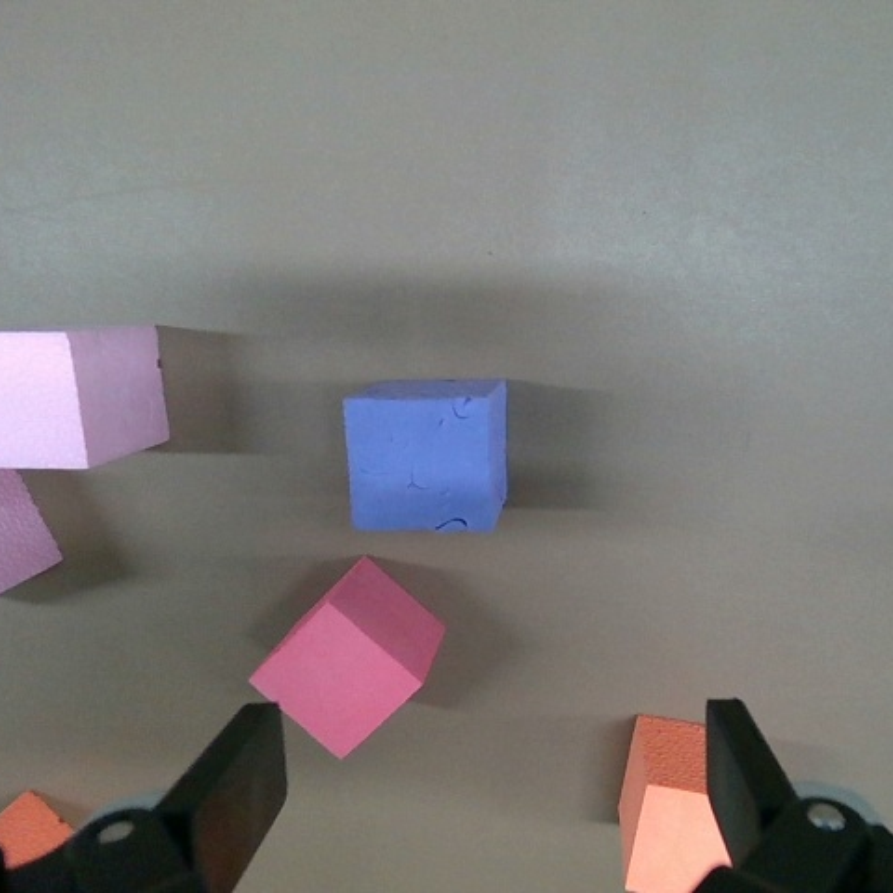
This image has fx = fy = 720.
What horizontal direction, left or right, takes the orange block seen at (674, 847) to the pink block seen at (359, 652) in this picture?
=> left
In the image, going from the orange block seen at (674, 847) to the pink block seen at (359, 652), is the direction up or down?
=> up
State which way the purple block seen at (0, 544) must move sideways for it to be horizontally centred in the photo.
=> right
